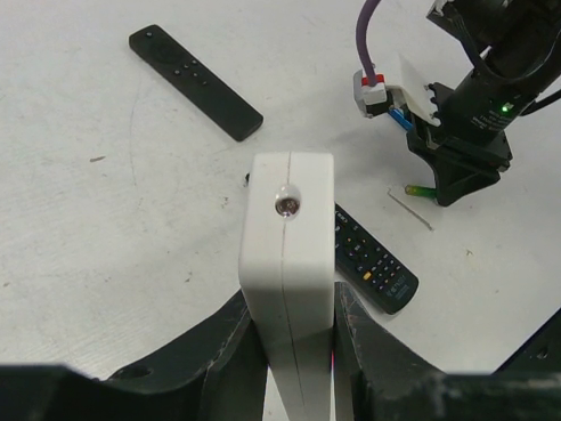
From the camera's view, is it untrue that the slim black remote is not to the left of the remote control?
Yes

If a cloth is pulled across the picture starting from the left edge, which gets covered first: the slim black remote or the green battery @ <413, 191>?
The slim black remote

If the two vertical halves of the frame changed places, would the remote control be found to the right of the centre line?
No

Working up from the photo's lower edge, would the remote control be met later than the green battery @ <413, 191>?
No

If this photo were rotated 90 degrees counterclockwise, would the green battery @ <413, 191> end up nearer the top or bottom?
Top

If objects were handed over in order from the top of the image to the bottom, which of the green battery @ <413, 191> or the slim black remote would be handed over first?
The slim black remote

